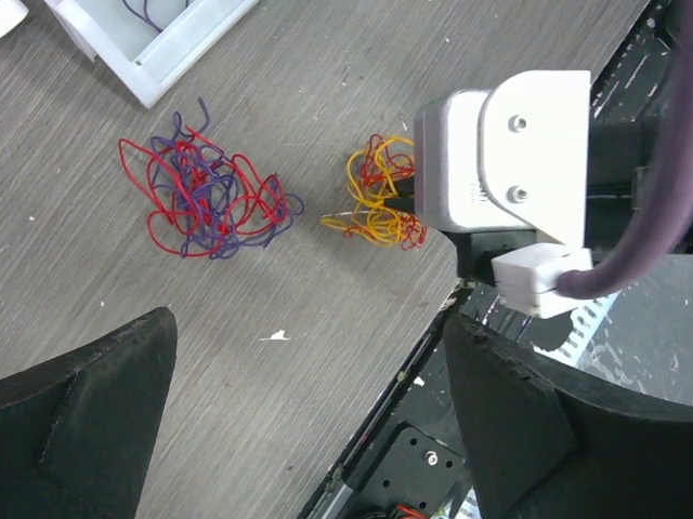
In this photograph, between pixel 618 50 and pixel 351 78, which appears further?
pixel 618 50

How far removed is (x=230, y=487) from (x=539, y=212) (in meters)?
0.32

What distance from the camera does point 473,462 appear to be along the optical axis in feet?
0.40

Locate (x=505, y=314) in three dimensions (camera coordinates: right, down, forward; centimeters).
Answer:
(13.6, 4.7, 41.2)

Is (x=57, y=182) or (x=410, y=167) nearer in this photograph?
(x=57, y=182)

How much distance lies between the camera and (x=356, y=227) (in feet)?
1.20

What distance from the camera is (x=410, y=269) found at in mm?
383

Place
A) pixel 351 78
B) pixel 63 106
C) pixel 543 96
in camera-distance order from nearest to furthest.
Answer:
pixel 543 96 → pixel 63 106 → pixel 351 78

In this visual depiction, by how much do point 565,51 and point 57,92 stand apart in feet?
1.32

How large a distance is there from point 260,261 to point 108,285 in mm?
108

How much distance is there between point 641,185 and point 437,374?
249 millimetres

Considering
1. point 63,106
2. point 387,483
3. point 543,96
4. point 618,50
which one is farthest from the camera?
point 618,50

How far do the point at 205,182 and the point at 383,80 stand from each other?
0.16m

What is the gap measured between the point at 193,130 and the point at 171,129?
0.01m

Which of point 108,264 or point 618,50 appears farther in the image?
point 618,50

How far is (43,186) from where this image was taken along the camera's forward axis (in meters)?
0.30

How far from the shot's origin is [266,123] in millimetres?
341

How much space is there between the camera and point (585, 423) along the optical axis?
0.241ft

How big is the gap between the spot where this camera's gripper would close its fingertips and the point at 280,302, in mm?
208

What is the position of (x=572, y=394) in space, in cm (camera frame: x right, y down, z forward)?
(3.8, 2.3, 8.2)

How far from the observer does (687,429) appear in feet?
0.18

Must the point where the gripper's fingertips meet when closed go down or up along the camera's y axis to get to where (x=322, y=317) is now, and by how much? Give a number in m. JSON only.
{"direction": "down", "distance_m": 0.026}

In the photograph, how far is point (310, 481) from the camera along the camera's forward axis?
370mm

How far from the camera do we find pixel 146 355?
11.9 centimetres

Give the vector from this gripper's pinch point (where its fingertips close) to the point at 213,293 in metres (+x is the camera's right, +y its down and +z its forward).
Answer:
(-0.085, 0.006, 0.189)

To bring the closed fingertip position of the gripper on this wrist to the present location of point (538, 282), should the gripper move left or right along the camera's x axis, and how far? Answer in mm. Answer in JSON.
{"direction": "right", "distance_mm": 65}

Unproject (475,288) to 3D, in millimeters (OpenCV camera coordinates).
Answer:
(108, 24, 401)
